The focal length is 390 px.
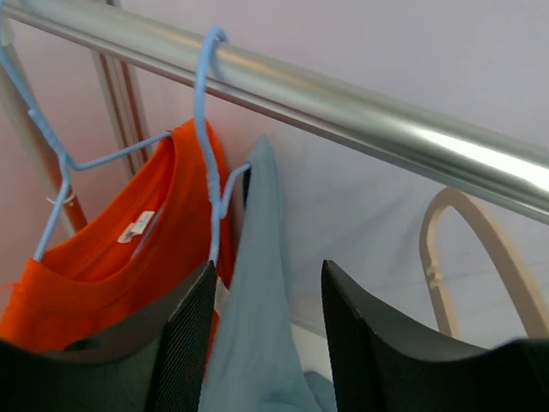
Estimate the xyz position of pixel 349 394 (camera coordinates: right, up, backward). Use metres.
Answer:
(0.019, -0.048, -0.098)

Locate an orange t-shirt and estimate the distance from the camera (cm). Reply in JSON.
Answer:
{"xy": [117, 250], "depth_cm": 31.5}

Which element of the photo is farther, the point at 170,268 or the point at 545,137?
the point at 170,268

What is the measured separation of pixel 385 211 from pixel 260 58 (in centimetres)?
33.3

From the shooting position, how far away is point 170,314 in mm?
92

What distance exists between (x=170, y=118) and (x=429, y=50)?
305mm

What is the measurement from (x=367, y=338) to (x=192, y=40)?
12.3 centimetres

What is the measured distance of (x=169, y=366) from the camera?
8.3 cm

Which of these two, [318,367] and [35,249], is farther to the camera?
[318,367]

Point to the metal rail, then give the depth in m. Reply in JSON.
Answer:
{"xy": [369, 129], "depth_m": 0.125}

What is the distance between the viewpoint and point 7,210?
39.3 centimetres

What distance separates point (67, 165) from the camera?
0.238 m

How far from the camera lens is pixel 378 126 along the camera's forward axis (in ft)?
0.406

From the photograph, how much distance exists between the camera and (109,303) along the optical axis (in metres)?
0.295

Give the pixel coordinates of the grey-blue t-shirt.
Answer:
[258,310]

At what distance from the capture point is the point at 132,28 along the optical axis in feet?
0.521

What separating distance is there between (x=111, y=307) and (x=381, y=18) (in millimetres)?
311

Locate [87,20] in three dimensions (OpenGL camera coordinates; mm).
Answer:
(-79, 78, -168)

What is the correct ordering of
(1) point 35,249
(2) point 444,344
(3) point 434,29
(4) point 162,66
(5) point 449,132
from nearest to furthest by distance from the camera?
(2) point 444,344, (5) point 449,132, (4) point 162,66, (3) point 434,29, (1) point 35,249

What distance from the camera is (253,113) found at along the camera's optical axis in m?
0.431

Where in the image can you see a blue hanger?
(201, 117)
